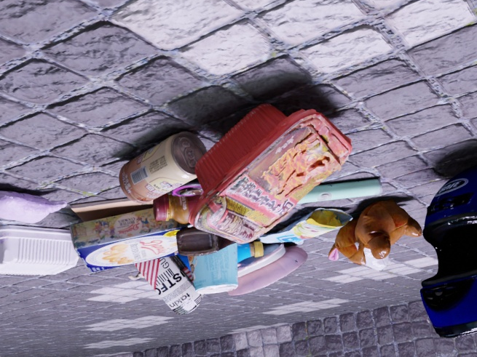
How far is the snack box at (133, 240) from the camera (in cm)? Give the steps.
Endpoints: (75, 249), (182, 226)
True size ≈ 18.1 cm
Size in pixels = √((182 - 75)² + (249 - 226)²) = 109 px
Focal length ≈ 670 px
Distance from the camera = focal length · true size / size in pixels = 670 · 18.1 / 109 = 111.3 cm
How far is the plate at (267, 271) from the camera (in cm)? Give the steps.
Endpoints: (233, 295), (304, 250)
True size ≈ 18.3 cm
Size in pixels = √((304 - 233)² + (295 - 250)²) = 84 px
Distance from the camera = focal length · true size / size in pixels = 670 · 18.3 / 84 = 146.0 cm
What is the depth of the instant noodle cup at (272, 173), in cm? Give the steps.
Endpoints: (193, 226), (322, 114)
True size ≈ 19.8 cm
Size in pixels = √((322 - 193)² + (226 - 114)²) = 171 px
Distance from the camera = focal length · true size / size in pixels = 670 · 19.8 / 171 = 77.6 cm
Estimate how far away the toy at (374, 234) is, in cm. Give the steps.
Endpoints: (328, 259), (395, 201)
True size ≈ 16.6 cm
Size in pixels = √((395 - 328)² + (259 - 201)²) = 89 px
Distance from the camera = focal length · true size / size in pixels = 670 · 16.6 / 89 = 125.0 cm
